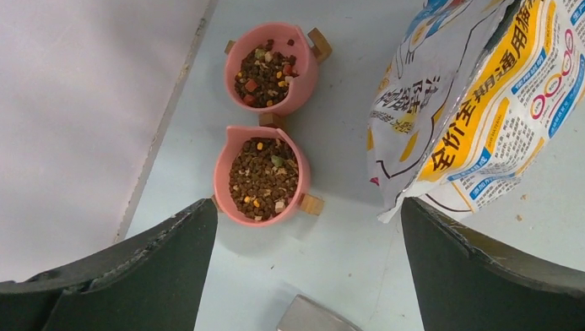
the depth at the point at (241, 14)?
59.6 centimeters.
am i right that the point at (398, 89) is further from camera than the point at (541, 274)
Yes.
Tell me the distance between the camera and the point at (72, 254).
55.9 centimeters.
Based on this photo, what's the distance between the point at (320, 28) and the point at (241, 14)?
14.8 centimeters.
Kindly provide the distance between the point at (541, 274) and the point at (316, 180).
41.9 centimeters.
